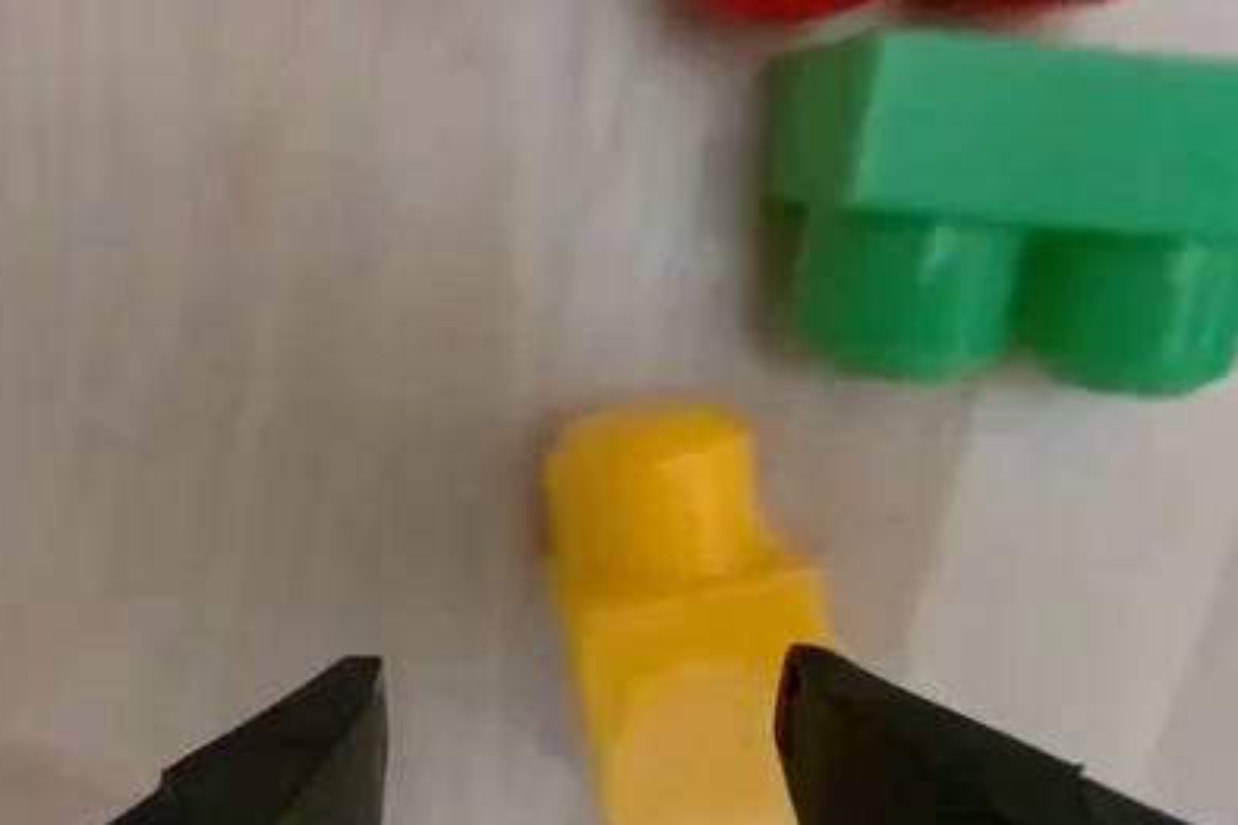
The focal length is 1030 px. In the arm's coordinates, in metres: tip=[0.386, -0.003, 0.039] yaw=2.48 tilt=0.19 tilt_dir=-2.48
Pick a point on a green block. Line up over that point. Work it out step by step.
Green block: pixel (1075, 206)
Going straight down, the gripper lands at: (559, 628)
Offset right in the picture ≈ 0.061 m
Offset up in the picture ≈ 0.054 m
Picture right, in the arm's axes = (cos(yaw), sin(yaw)) = (cos(2.48), sin(2.48)) = (-0.789, 0.614)
Picture up, in the arm's axes = (-sin(yaw), cos(yaw)) = (-0.614, -0.789)
Move = offset right × picture right + offset up × picture up = 0.061 × (-0.789, 0.614) + 0.054 × (-0.614, -0.789) = (-0.081, -0.005) m
Target = tip + move = (0.386, -0.003) + (-0.081, -0.005) = (0.305, -0.008) m
Distance to move = √((-0.081)² + (-0.005)²) = 0.081 m
Lined up before the move (within 0.02 m)? 0.081 ≥ 0.02, so no
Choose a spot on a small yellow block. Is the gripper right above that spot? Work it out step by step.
Small yellow block: pixel (675, 634)
Going straight down, the gripper lands at: (559, 628)
Offset right in the picture ≈ 0.014 m
Offset up in the picture ≈ 0.000 m
Picture right, in the arm's axes = (cos(yaw), sin(yaw)) = (cos(2.48), sin(2.48)) = (-0.789, 0.614)
Picture up, in the arm's axes = (-sin(yaw), cos(yaw)) = (-0.614, -0.789)
Move = offset right × picture right + offset up × picture up = 0.014 × (-0.789, 0.614) + 0.000 × (-0.614, -0.789) = (-0.011, 0.009) m
Target = tip + move = (0.386, -0.003) + (-0.011, 0.009) = (0.375, 0.006) m
Distance to move = √((-0.011)² + 0.009²) = 0.014 m
Lined up (within 0.02 m)? 0.014 < 0.02, so yes
